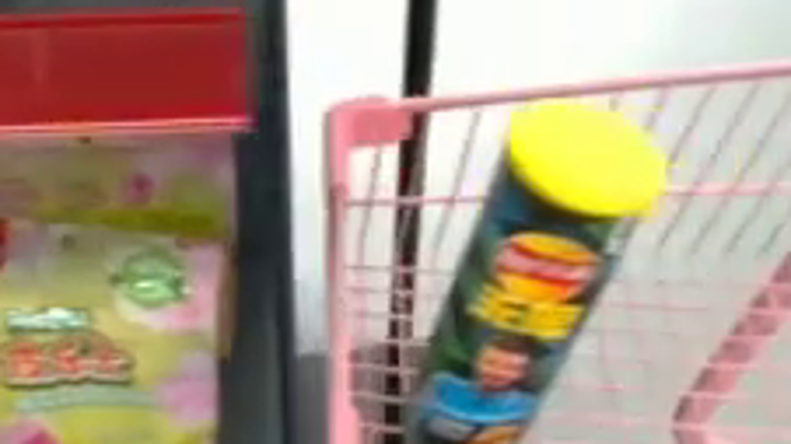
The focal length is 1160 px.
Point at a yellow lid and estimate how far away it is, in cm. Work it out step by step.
Pixel: (586, 159)
Edges: (509, 141), (665, 180)
Size in pixels = sqrt((665 - 509)**2 + (180 - 141)**2) = 161 px
Physical size ~ 6.8 cm
Distance from the camera = focal length * physical size / size in pixels = 1160 * 6.8 / 161 = 49.0 cm
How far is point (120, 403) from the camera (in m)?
0.64
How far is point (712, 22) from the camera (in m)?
1.99
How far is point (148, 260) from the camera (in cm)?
61.0
